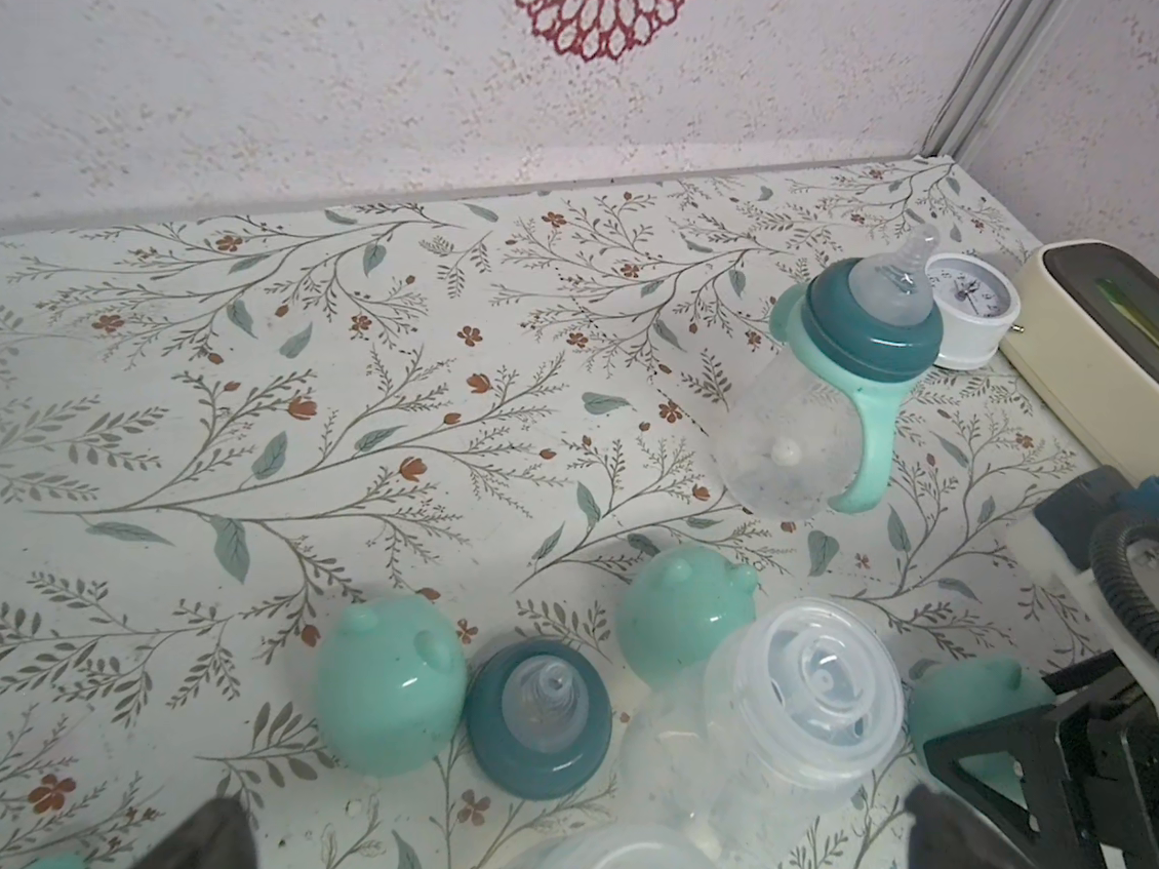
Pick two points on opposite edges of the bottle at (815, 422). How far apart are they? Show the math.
Physical size ≈ 14.9 cm
Edges: (779, 518), (881, 254)
Size in pixels = √((881 - 779)² + (518 - 254)²) = 283 px
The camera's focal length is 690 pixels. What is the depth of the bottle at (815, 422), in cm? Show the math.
Distance = focal length · physical size / size in pixels = 690 · 14.9 / 283 = 36.3 cm
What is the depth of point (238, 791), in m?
0.28
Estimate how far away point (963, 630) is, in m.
0.40
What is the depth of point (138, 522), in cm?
33.9
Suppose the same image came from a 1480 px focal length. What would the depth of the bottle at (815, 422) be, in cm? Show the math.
Distance = focal length · physical size / size in pixels = 1480 · 14.9 / 283 = 77.9 cm
